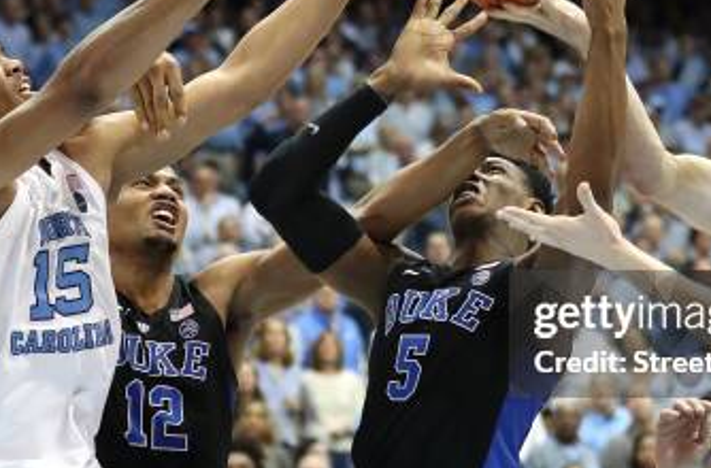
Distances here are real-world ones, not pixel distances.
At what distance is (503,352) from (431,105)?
34.3 ft

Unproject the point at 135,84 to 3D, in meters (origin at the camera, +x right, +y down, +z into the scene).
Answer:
(-0.56, -0.38, 4.88)

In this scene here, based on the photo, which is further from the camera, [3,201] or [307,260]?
[307,260]

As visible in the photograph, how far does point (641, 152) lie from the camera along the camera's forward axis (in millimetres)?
5435

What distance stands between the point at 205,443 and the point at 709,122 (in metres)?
12.4

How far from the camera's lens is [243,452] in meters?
9.69

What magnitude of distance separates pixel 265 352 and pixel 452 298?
256 inches

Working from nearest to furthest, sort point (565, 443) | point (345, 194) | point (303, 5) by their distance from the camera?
point (303, 5) < point (565, 443) < point (345, 194)

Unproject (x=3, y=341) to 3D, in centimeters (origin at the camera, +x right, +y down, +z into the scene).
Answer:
(-85, 26, 463)

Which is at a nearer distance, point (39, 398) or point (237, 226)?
point (39, 398)

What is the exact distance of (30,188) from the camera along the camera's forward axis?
4784mm

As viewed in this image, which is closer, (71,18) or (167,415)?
(167,415)

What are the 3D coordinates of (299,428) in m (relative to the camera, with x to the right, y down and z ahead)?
(-0.35, 1.20, 11.77)

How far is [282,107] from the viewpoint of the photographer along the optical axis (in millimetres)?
15081

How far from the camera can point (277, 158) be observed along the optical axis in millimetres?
5627

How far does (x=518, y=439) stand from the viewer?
543cm

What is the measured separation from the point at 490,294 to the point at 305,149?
27.1 inches

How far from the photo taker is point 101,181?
5125 mm

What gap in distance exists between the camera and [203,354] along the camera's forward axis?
18.6 ft

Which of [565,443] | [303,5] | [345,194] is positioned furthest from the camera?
[345,194]

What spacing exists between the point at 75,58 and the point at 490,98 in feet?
40.3

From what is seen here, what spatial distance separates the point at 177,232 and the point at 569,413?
6518 millimetres

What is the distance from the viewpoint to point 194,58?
15.5 metres
